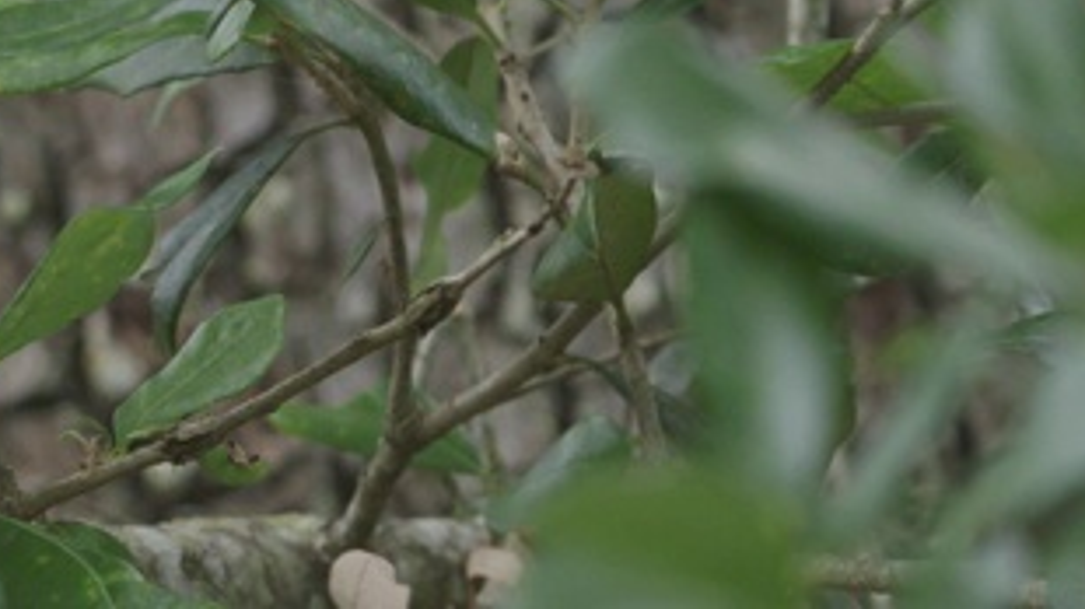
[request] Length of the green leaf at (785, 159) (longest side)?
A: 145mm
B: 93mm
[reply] B
